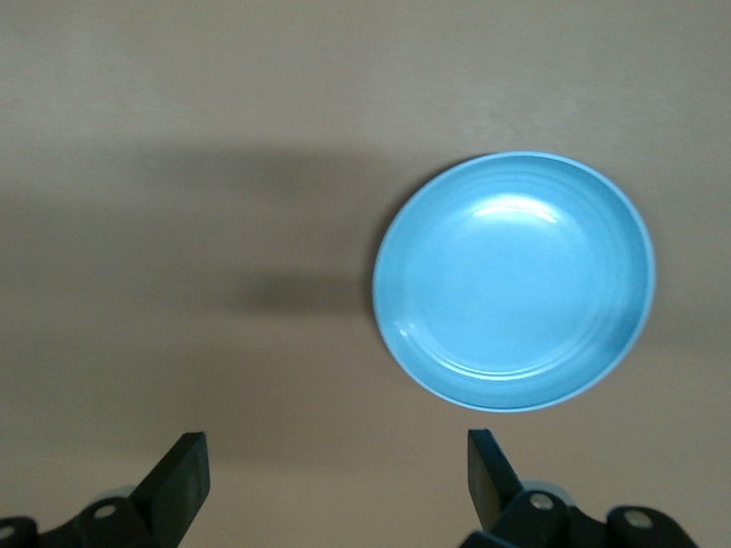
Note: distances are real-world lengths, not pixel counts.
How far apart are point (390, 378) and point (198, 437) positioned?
241 mm

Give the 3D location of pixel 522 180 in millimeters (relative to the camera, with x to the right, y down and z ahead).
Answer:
(108, -66, 309)

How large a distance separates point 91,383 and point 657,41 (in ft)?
1.684

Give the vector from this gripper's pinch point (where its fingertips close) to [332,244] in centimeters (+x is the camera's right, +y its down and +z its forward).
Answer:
(-1.6, -8.3, 17.7)

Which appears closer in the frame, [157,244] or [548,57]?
[548,57]

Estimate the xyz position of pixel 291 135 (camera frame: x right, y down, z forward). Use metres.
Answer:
(-0.055, -0.102, 0.320)

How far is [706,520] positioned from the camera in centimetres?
38.4

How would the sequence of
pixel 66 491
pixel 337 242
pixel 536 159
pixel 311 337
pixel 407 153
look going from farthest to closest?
pixel 66 491 > pixel 311 337 > pixel 337 242 > pixel 407 153 > pixel 536 159

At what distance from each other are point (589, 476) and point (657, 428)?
0.227 ft

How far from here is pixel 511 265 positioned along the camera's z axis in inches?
13.01

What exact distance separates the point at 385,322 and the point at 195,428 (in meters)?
0.208

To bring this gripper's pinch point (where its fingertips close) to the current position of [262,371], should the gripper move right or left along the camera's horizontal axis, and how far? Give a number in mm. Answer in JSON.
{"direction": "left", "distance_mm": 79}

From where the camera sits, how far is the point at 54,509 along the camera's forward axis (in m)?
0.434

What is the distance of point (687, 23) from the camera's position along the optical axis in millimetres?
284

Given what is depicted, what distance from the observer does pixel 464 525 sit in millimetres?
405

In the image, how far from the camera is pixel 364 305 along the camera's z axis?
0.352m

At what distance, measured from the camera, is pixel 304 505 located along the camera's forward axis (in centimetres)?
41.2

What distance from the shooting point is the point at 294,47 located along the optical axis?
0.304 metres

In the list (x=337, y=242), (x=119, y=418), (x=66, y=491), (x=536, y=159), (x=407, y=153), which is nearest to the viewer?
(x=536, y=159)

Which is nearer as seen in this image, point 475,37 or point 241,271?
point 475,37

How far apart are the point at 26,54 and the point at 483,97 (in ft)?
1.082

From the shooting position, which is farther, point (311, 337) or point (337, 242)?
point (311, 337)

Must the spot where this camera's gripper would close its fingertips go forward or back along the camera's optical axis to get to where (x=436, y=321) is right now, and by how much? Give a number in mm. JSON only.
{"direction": "forward", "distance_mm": 182}

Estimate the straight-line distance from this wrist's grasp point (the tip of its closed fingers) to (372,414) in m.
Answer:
0.224

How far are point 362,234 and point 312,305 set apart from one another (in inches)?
2.79

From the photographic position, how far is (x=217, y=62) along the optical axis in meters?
0.310

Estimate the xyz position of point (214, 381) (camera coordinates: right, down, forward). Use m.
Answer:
(-0.133, 0.092, 0.382)
